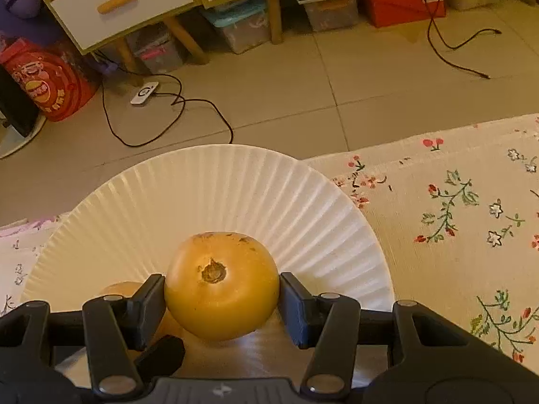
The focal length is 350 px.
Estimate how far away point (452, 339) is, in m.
0.065
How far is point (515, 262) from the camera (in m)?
0.134
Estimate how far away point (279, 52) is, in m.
0.890
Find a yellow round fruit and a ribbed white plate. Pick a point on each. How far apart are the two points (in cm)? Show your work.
Yellow round fruit: at (222, 279), depth ≈ 12.2 cm
Ribbed white plate: at (124, 232), depth ≈ 21.6 cm
Gap across the image ≈ 6.1 cm
Depth gap = 21.6 - 12.2 = 9.4 cm
Straight-line distance = sqrt(gap across the image^2 + depth gap^2) = sqrt(6.1^2 + 9.4^2) = 11.2 cm
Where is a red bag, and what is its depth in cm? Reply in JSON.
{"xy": [51, 76], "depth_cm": 102.9}
